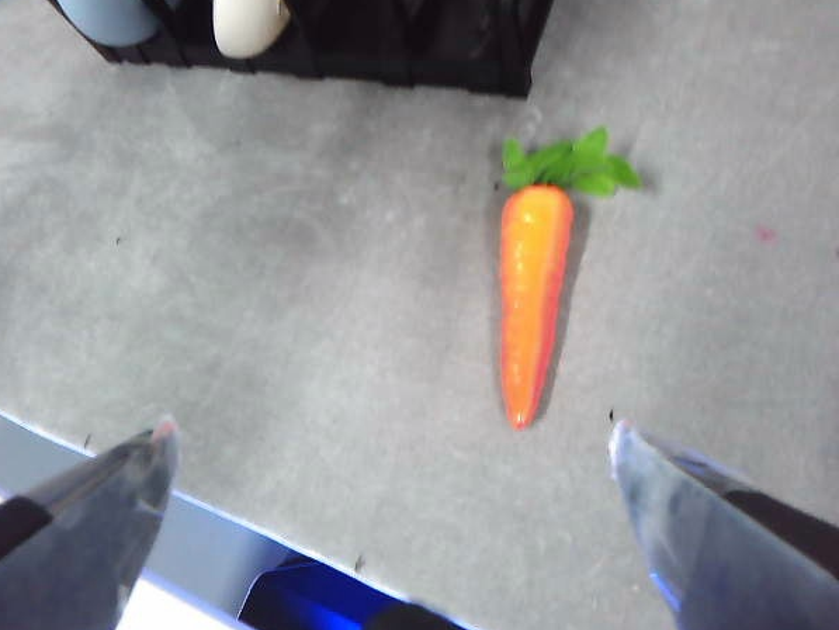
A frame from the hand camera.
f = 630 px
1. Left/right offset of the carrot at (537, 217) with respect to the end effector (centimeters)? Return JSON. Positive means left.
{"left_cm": -7.9}
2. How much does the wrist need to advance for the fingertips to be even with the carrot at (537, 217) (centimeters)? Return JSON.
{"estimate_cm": 24.6}
